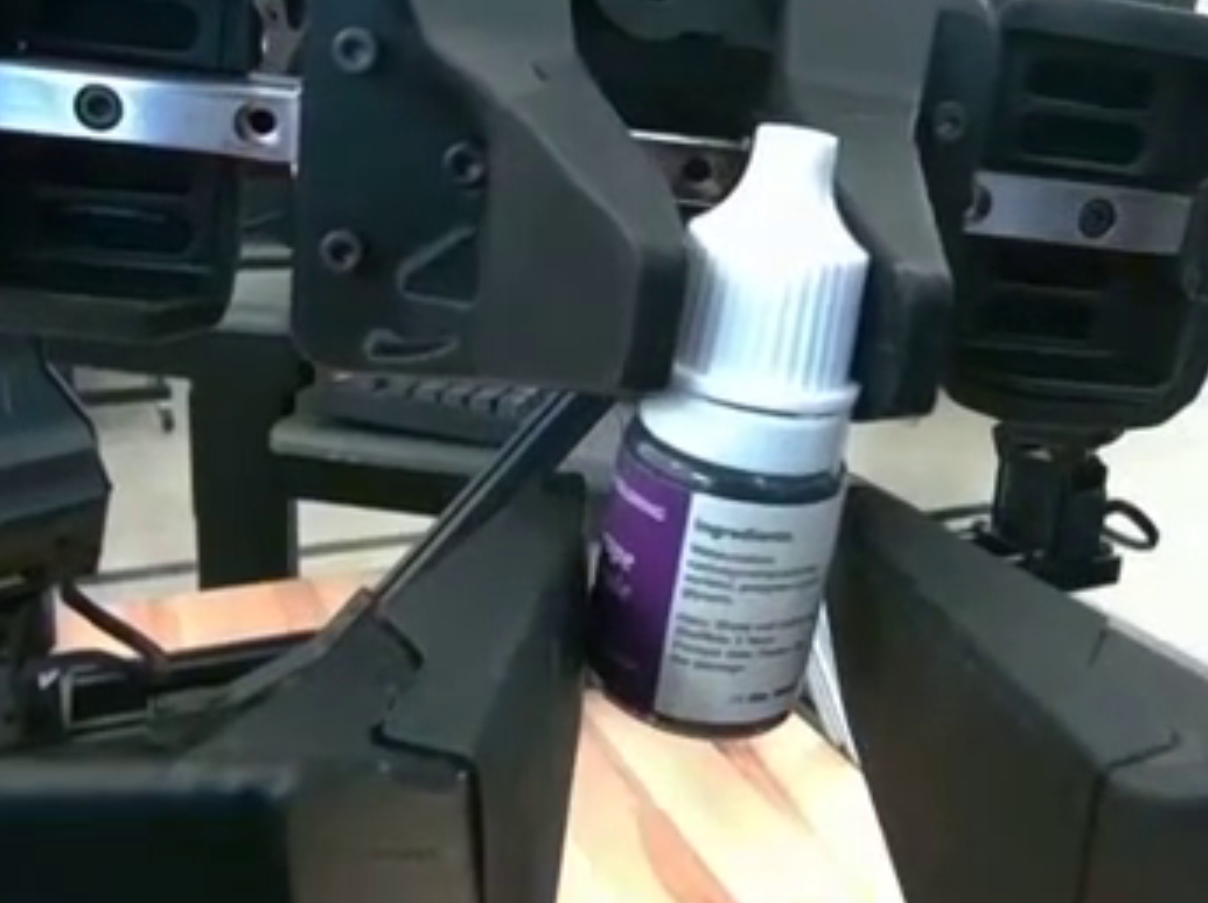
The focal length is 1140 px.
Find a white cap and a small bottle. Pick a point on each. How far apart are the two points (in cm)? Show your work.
White cap: pixel (779, 260), depth ≈ 8.2 cm
Small bottle: pixel (730, 453), depth ≈ 8.3 cm
Gap in the image plane ≈ 1.4 cm
Depth gap = 8.3 - 8.2 = 0.1 cm
Total distance = √(gap in the image plane² + depth gap²) = √(1.4² + 0.1²) = 1.4 cm
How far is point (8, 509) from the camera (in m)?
0.442
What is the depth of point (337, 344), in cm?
14.4
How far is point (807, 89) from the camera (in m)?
0.131
